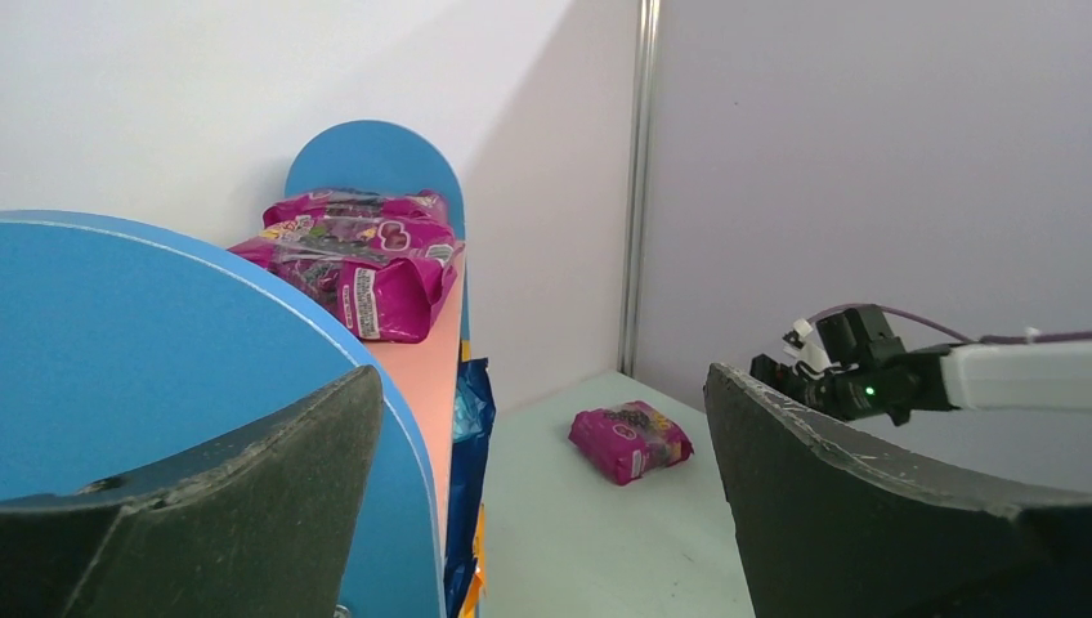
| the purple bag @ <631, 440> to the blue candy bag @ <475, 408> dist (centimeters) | 45 |
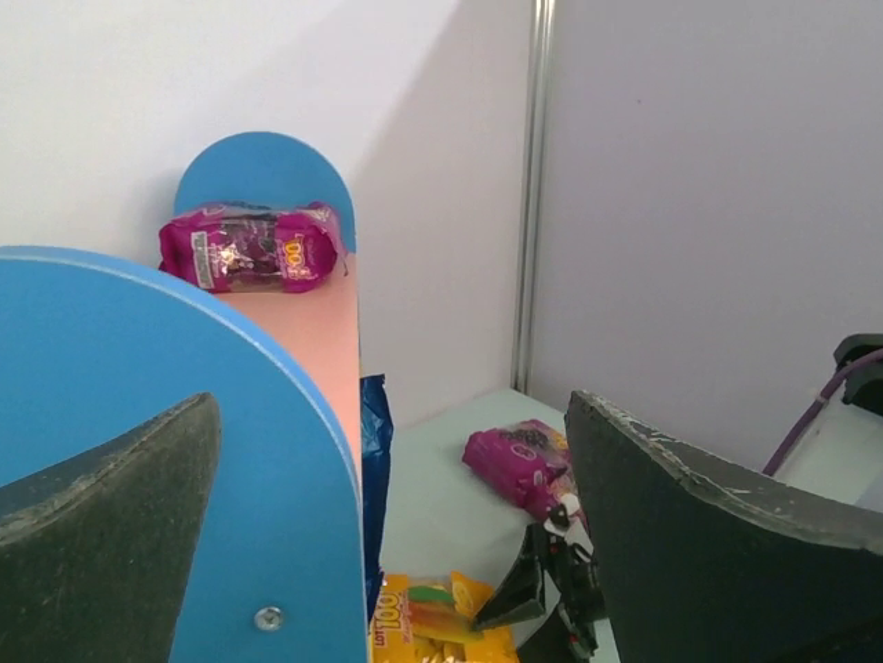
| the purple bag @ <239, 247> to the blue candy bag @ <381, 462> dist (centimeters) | 24 |
